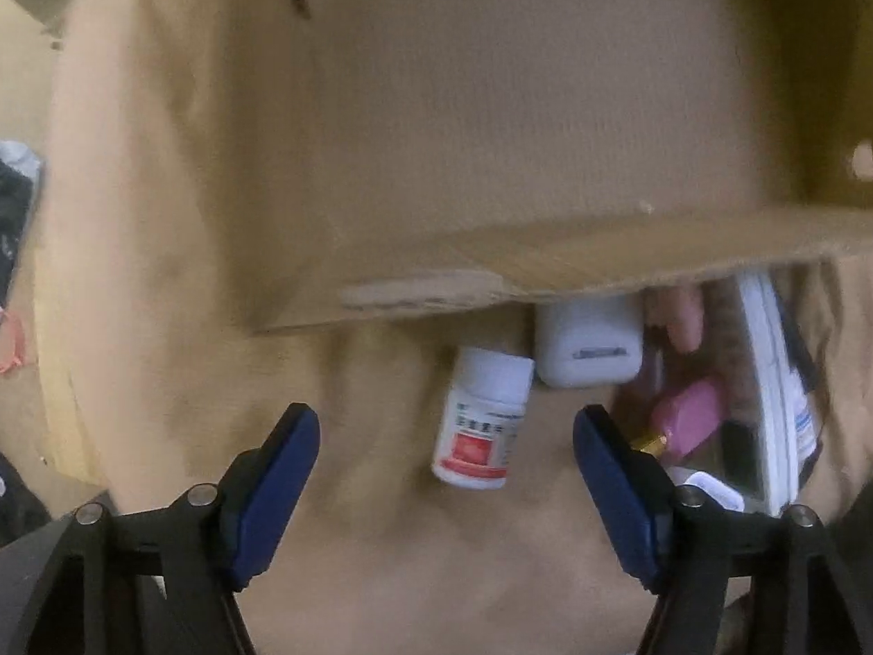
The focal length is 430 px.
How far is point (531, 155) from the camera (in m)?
0.16
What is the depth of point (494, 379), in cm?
13.9
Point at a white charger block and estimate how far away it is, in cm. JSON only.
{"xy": [587, 341], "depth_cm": 14.7}
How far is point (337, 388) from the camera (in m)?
0.15
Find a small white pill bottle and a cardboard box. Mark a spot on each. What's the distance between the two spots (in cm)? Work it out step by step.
Small white pill bottle: pixel (487, 400), depth ≈ 13.9 cm
Cardboard box: pixel (521, 62), depth ≈ 15.2 cm
Gap in the image plane ≈ 12.9 cm
Depth gap = 15.2 − 13.9 = 1.3 cm
Straight-line distance = √(gap in the image plane² + depth gap²) = √(12.9² + 1.3²) = 13.0 cm
